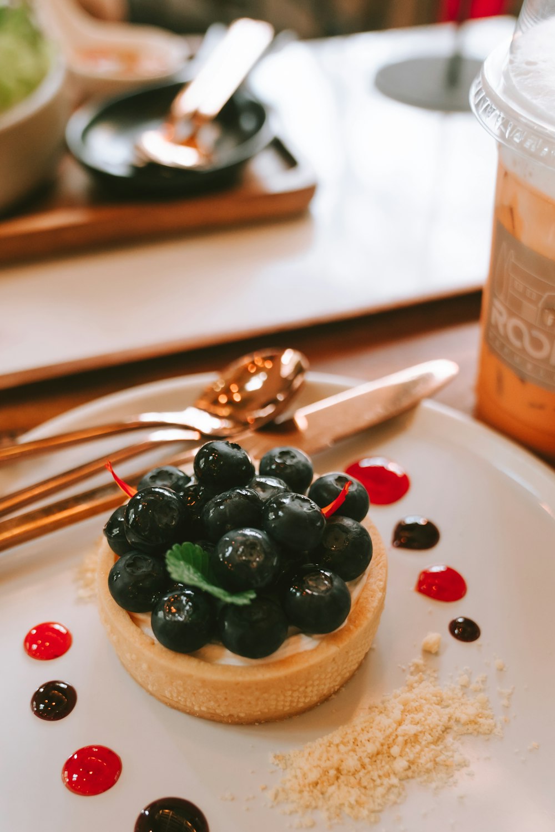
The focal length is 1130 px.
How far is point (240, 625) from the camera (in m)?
0.346
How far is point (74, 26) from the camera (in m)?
0.751
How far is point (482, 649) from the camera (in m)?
0.380
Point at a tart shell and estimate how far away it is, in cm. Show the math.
Pixel: (247, 680)
Edge pixels: (125, 665), (369, 645)
Span in pixels = sqrt((369 - 125)^2 + (665 - 645)^2) = 245 px
True span: about 7.8 cm
Depth = focal length * true span / span in pixels = 1130 * 7.8 / 245 = 36.0 cm
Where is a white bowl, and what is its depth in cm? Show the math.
Pixel: (120, 51)
Edge pixels: (68, 71), (188, 46)
Span in pixels = sqrt((188 - 68)^2 + (71 - 46)^2) = 123 px
True span: about 7.6 cm
Depth = focal length * true span / span in pixels = 1130 * 7.6 / 123 = 69.8 cm
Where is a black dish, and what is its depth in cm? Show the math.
Pixel: (149, 111)
Edge pixels: (67, 144), (271, 141)
Span in pixels = sqrt((271 - 67)^2 + (144 - 141)^2) = 204 px
True span: about 10.2 cm
Depth = focal length * true span / span in pixels = 1130 * 10.2 / 204 = 56.5 cm
